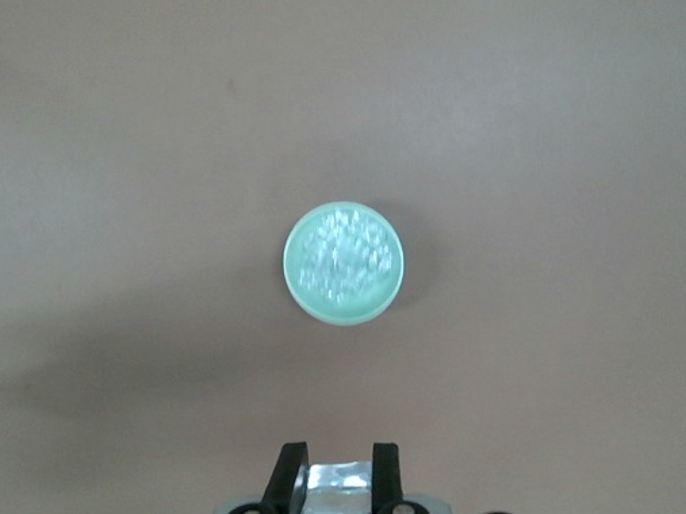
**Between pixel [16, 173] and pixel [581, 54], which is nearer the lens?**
pixel [581, 54]

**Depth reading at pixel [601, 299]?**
23.8 inches

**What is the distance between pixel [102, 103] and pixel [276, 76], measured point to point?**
8.3 inches

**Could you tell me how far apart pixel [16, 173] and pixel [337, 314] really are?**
16.9 inches

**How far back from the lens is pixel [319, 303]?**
23.9 inches

